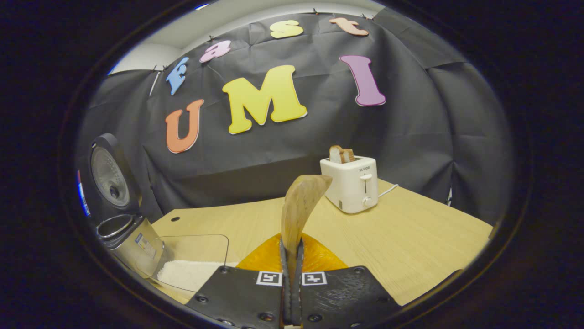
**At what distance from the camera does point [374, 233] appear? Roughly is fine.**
Around 28 cm.

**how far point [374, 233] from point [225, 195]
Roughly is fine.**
Around 65 cm.

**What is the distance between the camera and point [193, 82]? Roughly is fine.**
Around 59 cm.

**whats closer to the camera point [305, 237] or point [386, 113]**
Point [305, 237].

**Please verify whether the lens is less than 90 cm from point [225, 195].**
Yep.

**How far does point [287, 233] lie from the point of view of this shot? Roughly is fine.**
Around 11 cm.

